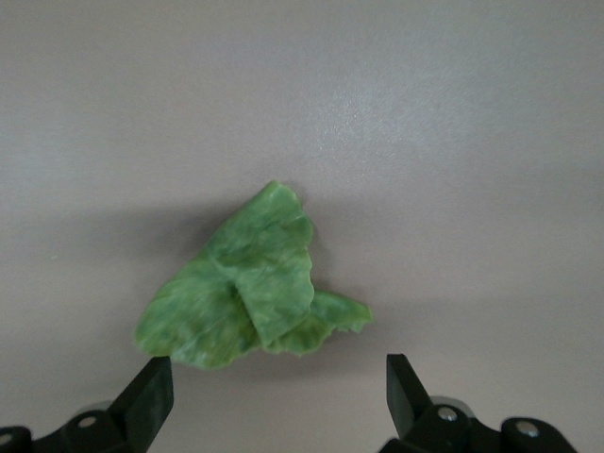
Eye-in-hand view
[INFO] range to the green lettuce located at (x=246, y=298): 0.21 m
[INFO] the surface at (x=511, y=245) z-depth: 0.21 m
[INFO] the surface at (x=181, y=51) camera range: 0.20 m
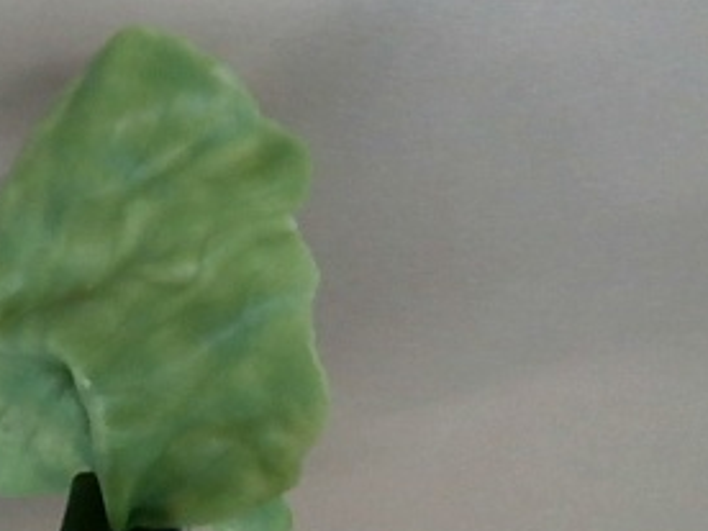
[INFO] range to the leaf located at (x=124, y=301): 0.14 m
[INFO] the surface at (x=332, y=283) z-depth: 0.22 m
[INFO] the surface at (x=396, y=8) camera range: 0.21 m
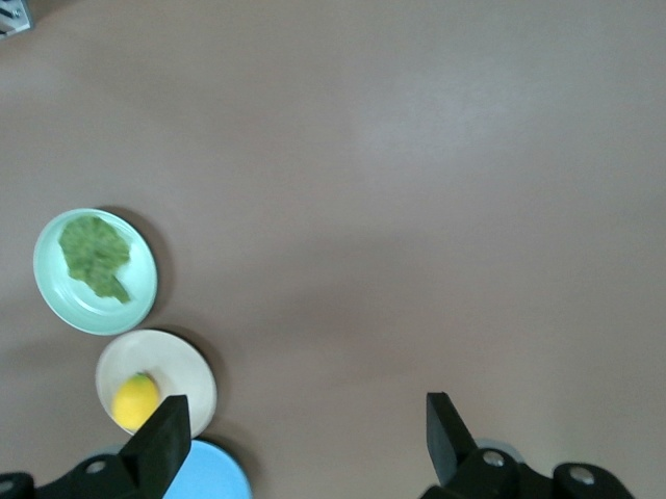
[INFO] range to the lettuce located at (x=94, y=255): 0.61 m
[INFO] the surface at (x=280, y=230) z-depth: 0.59 m
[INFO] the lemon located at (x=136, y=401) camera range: 0.62 m
